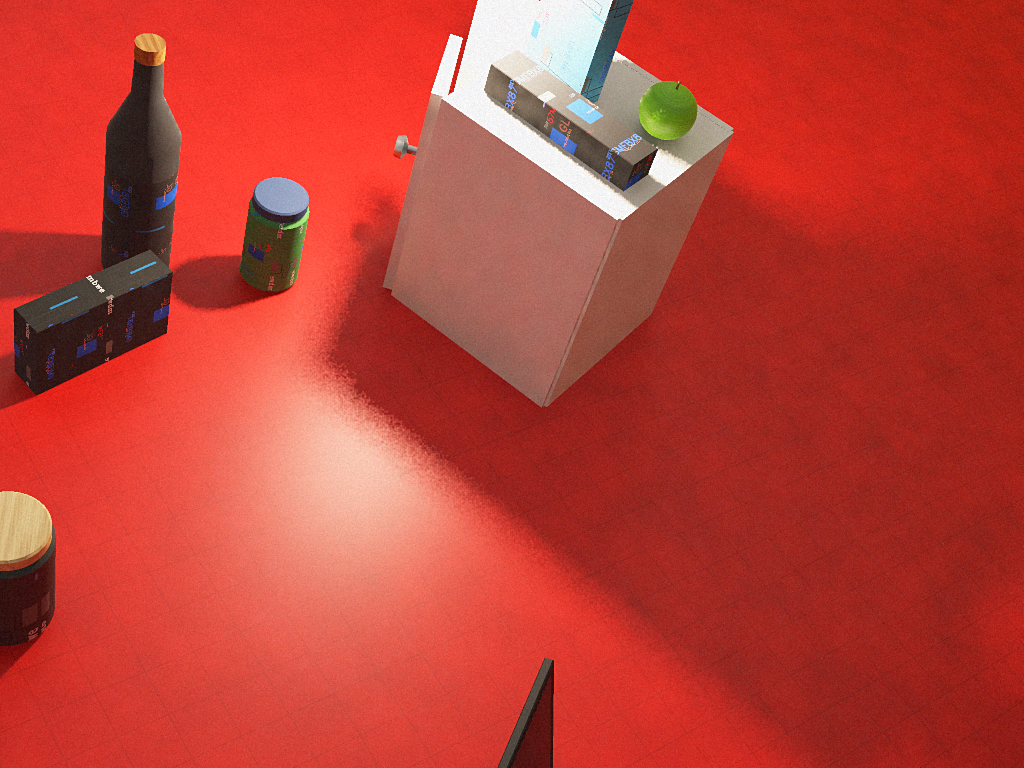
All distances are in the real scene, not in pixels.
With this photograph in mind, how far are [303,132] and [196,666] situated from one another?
786 millimetres

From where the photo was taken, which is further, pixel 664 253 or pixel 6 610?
pixel 664 253

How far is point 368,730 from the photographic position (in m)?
1.307

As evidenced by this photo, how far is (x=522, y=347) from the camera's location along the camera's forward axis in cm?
158.9

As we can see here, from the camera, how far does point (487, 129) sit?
4.768ft

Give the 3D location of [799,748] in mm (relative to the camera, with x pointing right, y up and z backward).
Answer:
(284, -360, -1407)

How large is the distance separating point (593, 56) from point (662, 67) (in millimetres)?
699

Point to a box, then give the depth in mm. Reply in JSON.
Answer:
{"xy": [91, 321], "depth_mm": 1444}

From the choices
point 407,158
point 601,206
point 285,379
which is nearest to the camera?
point 601,206

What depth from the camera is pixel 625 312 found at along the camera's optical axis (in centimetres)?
165.4

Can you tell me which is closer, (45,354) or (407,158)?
(45,354)

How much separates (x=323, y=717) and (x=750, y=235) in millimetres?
936

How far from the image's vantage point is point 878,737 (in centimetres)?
143.8

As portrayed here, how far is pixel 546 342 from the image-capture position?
5.121 feet

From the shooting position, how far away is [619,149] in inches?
56.18

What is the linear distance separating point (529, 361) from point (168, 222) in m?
0.424

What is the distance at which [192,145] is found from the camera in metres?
1.767

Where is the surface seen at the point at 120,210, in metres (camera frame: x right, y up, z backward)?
(-0.416, 0.184, -1.516)
